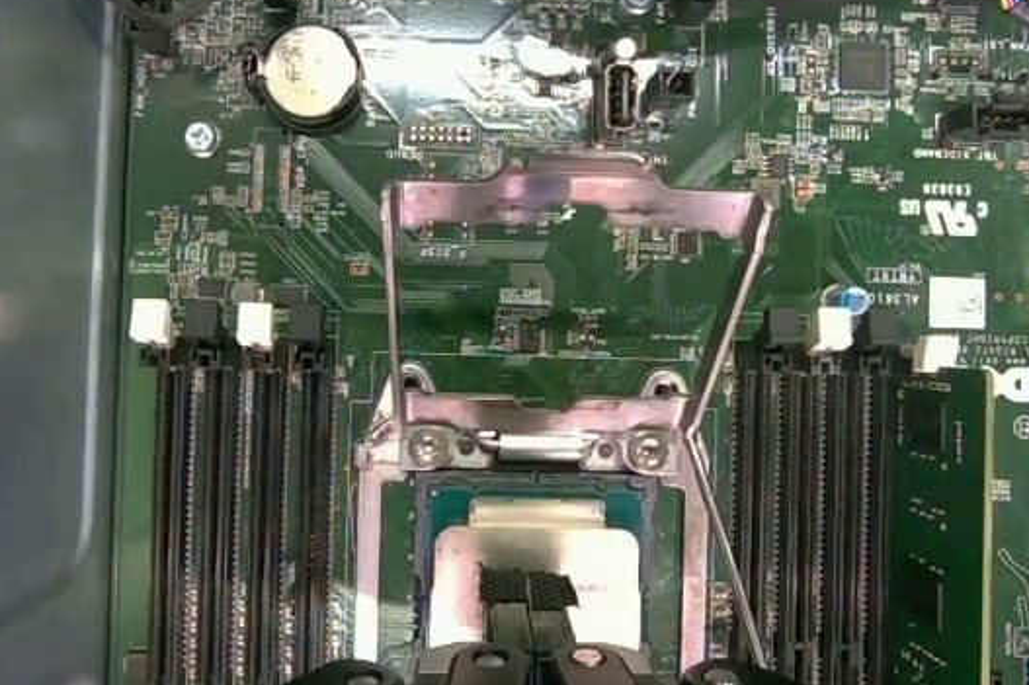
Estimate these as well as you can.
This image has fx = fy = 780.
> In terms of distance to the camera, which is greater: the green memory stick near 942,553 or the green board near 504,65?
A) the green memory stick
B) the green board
B)
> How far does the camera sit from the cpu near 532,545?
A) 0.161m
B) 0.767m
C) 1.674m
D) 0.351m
A)
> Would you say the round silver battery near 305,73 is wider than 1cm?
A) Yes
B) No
A)
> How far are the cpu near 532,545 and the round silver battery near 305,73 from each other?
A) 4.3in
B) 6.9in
A)
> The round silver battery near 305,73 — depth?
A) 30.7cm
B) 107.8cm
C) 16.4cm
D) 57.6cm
C)
